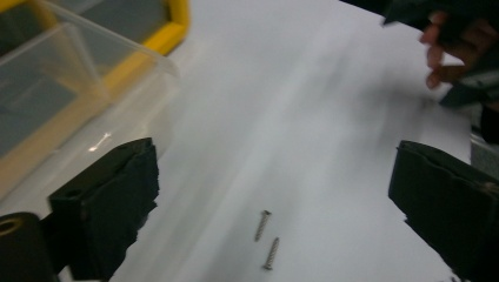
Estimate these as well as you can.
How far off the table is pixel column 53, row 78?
74mm
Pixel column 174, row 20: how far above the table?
27mm
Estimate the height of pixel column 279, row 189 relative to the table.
0mm
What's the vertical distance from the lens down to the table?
206mm
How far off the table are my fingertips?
106mm
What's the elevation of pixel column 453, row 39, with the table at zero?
80mm
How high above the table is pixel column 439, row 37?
80mm
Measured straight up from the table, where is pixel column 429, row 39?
75mm
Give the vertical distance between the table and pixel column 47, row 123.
44mm
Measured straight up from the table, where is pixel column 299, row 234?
0mm
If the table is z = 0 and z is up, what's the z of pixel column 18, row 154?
38mm
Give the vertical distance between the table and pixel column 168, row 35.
23mm
